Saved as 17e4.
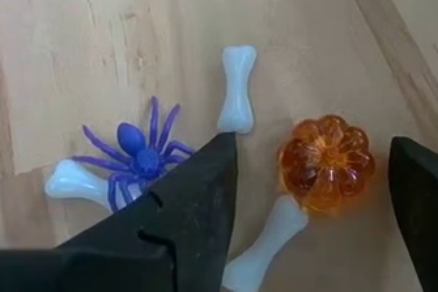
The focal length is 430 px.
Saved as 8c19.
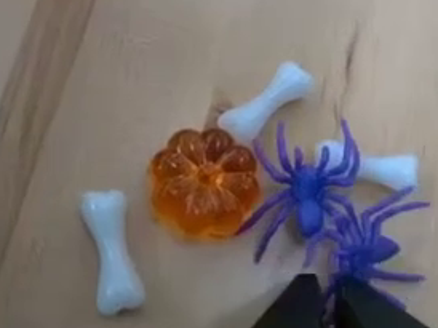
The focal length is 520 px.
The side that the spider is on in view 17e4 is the left.
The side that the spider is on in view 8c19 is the right.
